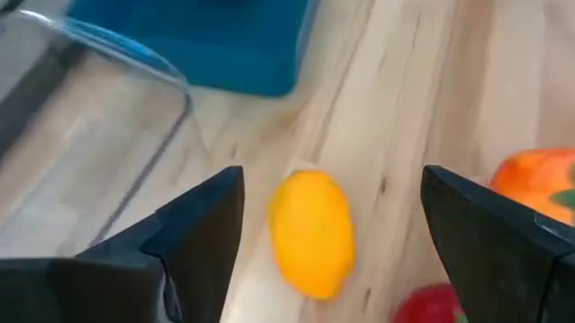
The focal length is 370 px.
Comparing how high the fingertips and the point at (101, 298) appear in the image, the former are higher.
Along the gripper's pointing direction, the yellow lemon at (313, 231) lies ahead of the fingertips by 81 millimeters.
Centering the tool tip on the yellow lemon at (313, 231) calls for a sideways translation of 2 millimeters left.
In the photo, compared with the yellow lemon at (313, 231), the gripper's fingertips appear higher.
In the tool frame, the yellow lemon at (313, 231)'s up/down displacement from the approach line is 77 millimeters down.
